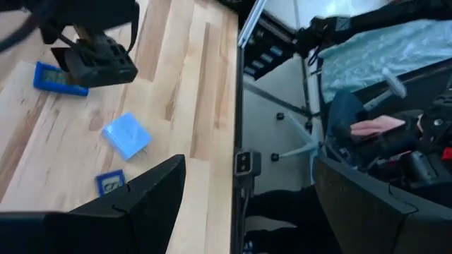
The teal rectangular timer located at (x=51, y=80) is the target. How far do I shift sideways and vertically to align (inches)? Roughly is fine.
Left 10 inches, up 0 inches.

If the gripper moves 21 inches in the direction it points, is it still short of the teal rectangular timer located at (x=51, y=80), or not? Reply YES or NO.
NO.

